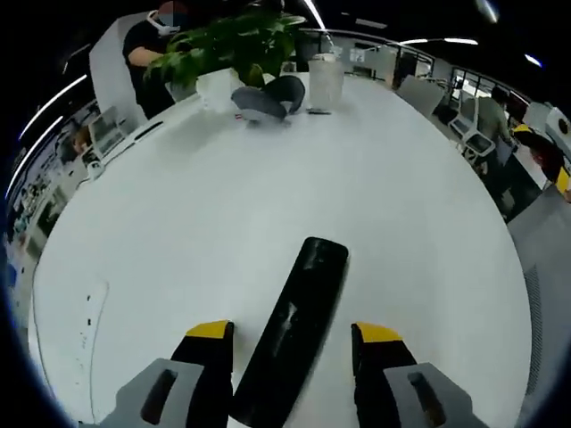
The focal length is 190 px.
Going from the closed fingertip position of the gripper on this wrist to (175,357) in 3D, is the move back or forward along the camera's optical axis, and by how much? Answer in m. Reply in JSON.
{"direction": "back", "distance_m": 0.065}

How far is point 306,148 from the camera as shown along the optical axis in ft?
0.88

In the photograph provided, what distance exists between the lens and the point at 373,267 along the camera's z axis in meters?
0.15

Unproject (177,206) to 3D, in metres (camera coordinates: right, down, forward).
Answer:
(-0.146, -0.029, 0.202)

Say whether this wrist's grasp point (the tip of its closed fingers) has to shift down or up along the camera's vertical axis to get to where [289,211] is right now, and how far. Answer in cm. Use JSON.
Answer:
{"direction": "up", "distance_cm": 6.9}

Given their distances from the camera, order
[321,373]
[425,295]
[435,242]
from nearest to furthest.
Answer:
[321,373] < [425,295] < [435,242]

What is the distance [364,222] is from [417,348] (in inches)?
5.16

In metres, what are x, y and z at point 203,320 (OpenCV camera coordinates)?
(-0.073, 0.073, 0.126)

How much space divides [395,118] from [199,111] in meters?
0.59

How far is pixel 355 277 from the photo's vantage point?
0.485 feet

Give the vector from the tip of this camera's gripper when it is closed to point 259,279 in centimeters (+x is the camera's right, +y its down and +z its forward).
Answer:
(-2.7, -1.0, 2.4)

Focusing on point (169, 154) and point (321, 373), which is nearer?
point (321, 373)

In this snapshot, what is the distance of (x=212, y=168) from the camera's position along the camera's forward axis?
246 mm

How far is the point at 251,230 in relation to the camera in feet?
0.58

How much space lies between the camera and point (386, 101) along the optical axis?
0.51m

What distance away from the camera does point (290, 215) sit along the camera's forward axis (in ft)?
0.62

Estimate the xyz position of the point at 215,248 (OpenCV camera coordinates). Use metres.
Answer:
(-0.075, 0.018, 0.167)

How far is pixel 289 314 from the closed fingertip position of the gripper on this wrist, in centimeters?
0.9

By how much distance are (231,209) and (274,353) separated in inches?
5.80

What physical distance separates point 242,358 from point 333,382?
0.222 feet

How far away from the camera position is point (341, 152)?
0.26 m

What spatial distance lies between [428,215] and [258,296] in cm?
20.9

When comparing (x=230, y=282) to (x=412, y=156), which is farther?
(x=412, y=156)

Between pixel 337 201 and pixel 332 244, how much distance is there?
0.213 ft

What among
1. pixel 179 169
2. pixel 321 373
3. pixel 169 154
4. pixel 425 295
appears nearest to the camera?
pixel 321 373

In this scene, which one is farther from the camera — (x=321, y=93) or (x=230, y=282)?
(x=321, y=93)

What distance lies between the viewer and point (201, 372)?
0.177ft
